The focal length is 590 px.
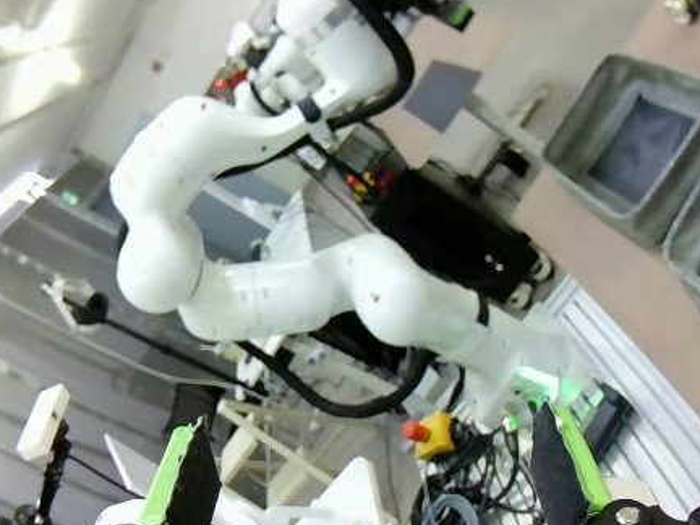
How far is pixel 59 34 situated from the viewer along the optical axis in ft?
11.480

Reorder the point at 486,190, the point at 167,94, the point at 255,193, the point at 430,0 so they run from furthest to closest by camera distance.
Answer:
the point at 167,94 > the point at 255,193 > the point at 486,190 > the point at 430,0

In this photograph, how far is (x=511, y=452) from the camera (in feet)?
2.962

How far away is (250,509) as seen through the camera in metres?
1.053

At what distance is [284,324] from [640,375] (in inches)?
21.06

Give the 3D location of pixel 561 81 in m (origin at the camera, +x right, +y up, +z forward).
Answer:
(1.086, 0.931, 2.842)

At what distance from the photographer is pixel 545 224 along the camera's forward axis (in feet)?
3.102

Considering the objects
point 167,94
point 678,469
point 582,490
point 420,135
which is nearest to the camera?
point 582,490

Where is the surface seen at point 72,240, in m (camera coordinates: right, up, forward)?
(-2.325, 0.193, 4.628)

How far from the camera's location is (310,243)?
238.0 centimetres

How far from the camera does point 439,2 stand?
0.556 metres

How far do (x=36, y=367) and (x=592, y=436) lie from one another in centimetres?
343.3

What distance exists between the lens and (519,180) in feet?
9.052

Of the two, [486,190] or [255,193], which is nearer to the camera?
[486,190]

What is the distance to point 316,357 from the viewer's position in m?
2.937

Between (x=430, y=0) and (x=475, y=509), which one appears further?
(x=475, y=509)

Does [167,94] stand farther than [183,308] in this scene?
Yes

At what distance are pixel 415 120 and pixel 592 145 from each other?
129.1 centimetres

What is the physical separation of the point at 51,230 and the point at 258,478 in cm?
306.7

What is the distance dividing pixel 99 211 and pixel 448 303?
510.5 cm

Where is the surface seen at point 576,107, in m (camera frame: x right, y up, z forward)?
(0.361, 0.248, 0.885)

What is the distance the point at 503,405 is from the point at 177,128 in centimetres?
65.6

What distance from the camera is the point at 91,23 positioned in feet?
13.458
